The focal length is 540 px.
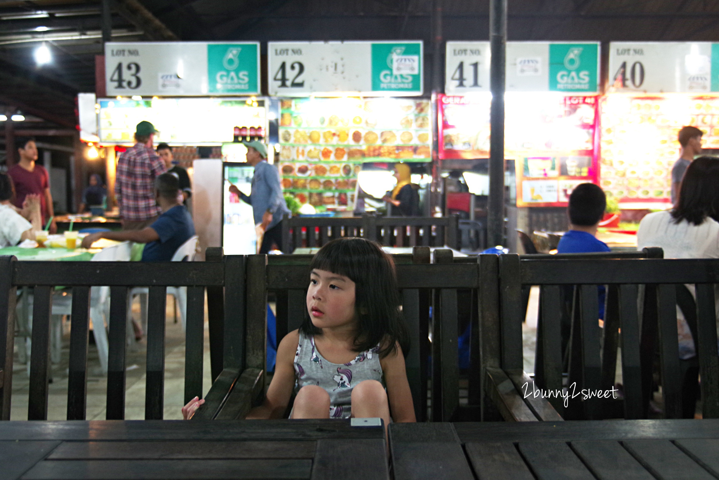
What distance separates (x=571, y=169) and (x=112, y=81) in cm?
629

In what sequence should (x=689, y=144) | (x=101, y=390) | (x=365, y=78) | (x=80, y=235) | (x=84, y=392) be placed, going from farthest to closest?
(x=365, y=78)
(x=689, y=144)
(x=80, y=235)
(x=101, y=390)
(x=84, y=392)

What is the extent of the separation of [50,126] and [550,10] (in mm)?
17984

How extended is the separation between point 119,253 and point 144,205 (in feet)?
4.87

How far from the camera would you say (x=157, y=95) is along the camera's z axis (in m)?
6.97

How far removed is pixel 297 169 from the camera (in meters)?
7.58

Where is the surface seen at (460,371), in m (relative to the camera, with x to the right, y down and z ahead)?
(0.51, 0.66, 2.71)

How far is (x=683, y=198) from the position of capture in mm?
2562

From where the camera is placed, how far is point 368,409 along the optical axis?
1404 millimetres

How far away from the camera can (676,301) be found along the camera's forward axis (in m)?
1.60

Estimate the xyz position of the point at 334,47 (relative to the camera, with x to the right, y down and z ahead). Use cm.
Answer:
(-31, -242, 682)

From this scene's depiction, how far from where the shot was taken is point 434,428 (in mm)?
1027

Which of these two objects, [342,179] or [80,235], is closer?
[80,235]

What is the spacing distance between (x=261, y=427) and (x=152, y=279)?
72 centimetres

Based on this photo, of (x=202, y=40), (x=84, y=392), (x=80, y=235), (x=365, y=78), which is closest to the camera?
(x=84, y=392)

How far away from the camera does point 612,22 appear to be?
44.4 ft

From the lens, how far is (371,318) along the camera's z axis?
155cm

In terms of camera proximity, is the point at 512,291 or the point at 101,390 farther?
the point at 101,390

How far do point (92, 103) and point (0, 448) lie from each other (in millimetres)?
7467

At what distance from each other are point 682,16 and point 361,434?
15.3 metres

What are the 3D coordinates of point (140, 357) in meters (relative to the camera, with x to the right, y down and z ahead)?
(-1.63, 0.88, 4.03)

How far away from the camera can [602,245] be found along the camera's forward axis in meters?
2.82
